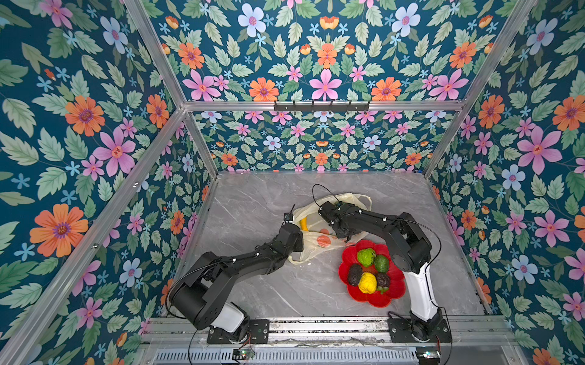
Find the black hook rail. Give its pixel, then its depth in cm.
(312, 108), 92.6 cm
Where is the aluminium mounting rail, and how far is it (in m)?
(154, 330), 0.768 m
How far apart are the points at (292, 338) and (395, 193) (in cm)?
80.3
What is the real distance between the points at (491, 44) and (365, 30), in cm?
46.3
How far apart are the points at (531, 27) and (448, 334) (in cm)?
101.2
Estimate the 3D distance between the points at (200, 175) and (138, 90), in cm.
48.8
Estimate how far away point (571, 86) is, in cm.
58.3
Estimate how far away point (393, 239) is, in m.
0.545
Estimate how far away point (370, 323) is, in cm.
77.8
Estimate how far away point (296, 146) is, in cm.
114.2
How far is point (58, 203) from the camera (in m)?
0.504
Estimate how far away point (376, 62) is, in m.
0.825
